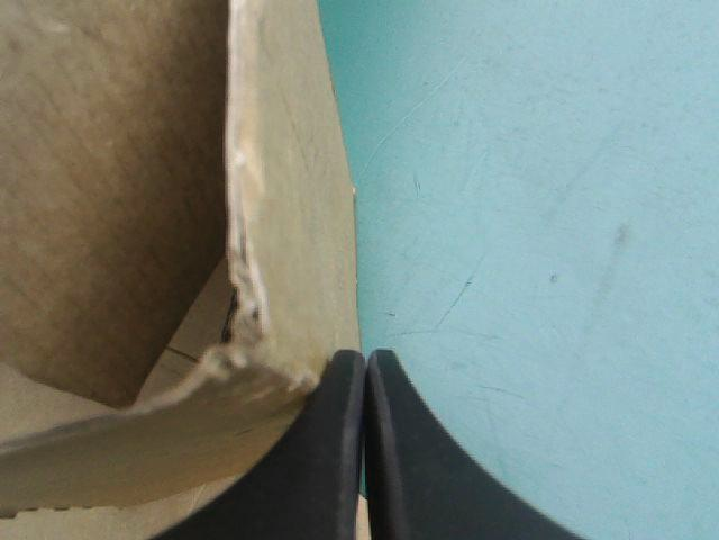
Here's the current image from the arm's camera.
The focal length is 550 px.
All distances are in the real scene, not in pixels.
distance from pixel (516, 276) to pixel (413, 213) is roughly 5.3 cm
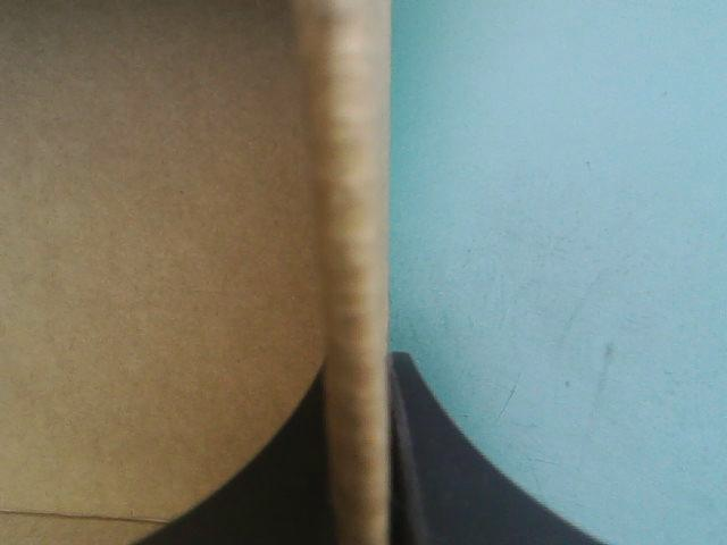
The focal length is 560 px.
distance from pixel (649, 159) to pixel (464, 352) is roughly 20.7 cm
